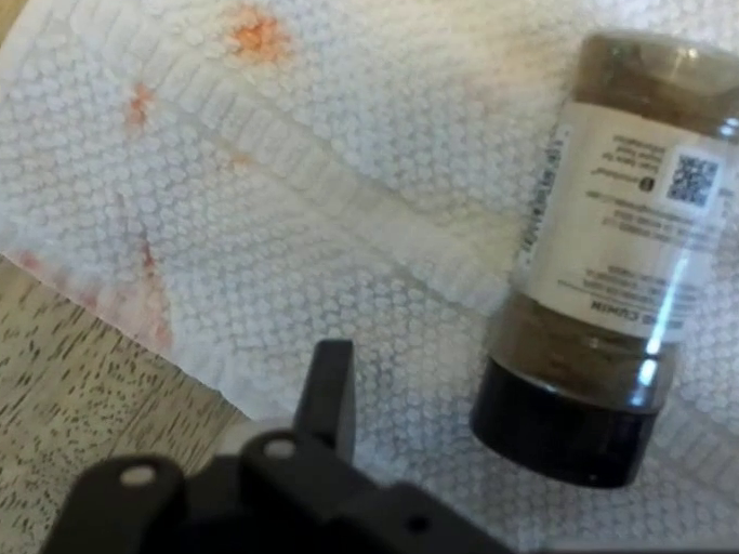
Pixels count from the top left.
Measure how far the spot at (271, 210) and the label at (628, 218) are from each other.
9.5 centimetres
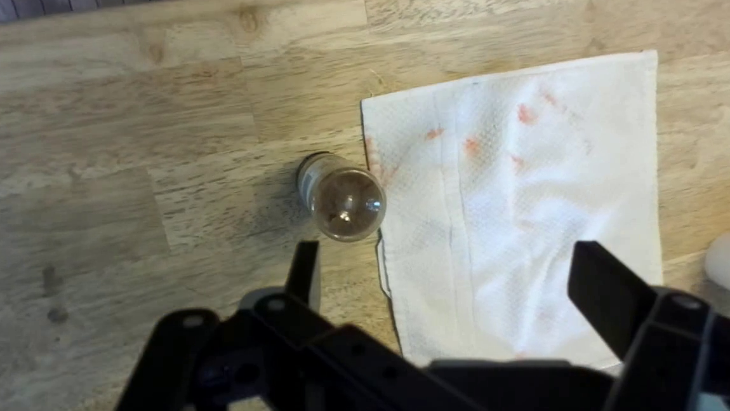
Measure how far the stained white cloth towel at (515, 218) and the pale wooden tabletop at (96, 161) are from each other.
33.5 centimetres
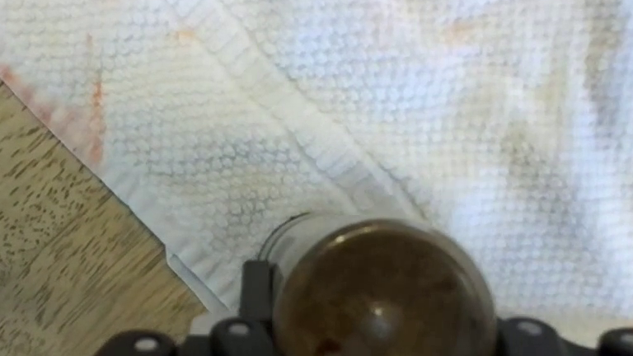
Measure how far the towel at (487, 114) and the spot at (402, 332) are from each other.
12.0 centimetres
